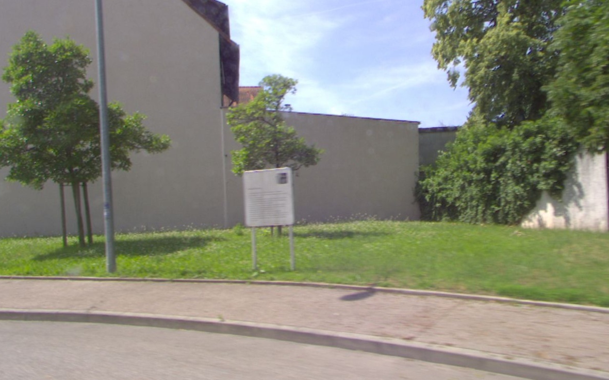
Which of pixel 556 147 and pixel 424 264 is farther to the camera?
pixel 556 147

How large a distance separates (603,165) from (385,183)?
9.29 m

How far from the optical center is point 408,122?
67.7 ft

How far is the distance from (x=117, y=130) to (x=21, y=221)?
7.89m

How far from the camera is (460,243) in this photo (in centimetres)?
1005

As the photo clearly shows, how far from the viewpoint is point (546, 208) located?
13.9 metres

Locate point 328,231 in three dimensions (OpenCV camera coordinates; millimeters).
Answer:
(665, 1130, 14053)

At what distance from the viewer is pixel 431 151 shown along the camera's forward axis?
24118 mm

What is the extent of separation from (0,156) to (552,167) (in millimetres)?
13227

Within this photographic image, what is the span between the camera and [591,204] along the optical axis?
40.4ft

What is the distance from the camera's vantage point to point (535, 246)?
8.57 meters

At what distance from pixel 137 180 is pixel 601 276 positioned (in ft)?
51.2

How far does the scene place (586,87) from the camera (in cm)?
1017

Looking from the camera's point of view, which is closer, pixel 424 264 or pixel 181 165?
pixel 424 264

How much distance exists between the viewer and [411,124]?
20.7 m

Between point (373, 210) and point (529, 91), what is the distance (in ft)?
32.1

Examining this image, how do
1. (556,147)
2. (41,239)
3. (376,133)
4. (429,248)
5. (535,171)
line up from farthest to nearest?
(376,133) → (41,239) → (535,171) → (556,147) → (429,248)

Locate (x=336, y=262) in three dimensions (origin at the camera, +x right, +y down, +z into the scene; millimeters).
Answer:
(561, 1192, 8621)

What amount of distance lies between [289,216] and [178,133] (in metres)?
11.3

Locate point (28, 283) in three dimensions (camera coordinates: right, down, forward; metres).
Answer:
(-4.80, 1.57, 9.07)

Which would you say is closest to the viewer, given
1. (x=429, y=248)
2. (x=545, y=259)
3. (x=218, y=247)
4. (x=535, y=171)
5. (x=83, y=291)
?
(x=545, y=259)

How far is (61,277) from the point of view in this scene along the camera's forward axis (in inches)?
363

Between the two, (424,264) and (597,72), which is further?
(597,72)
